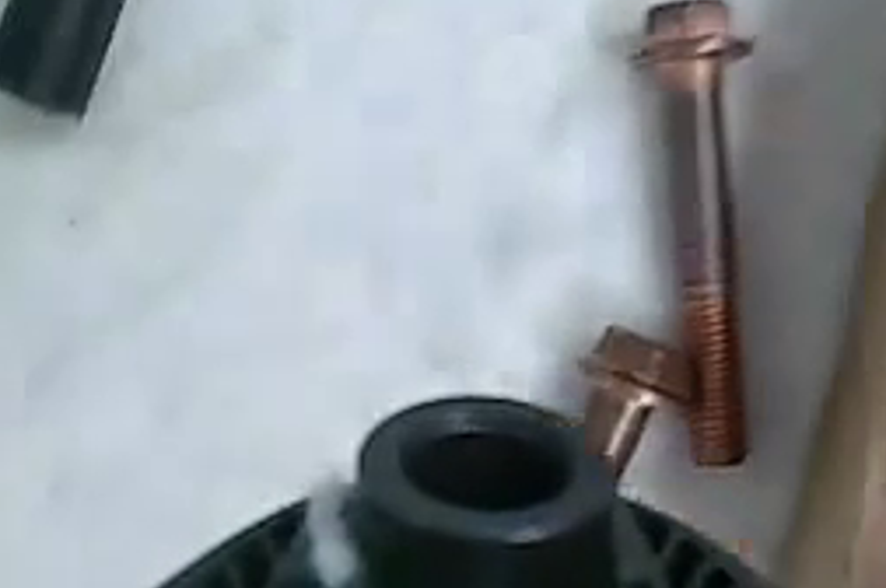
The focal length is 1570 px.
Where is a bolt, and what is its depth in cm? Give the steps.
Position in the image: (688, 50)
Edges: (693, 1), (693, 449)
Apparent size = 449 − 1 = 448 px
True size ≈ 7.2 cm
Distance from the camera = focal length × true size / apparent size = 1570 × 7.2 / 448 = 25.2 cm
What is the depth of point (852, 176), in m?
0.262
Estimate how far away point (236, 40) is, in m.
0.271
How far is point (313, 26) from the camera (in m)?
0.270
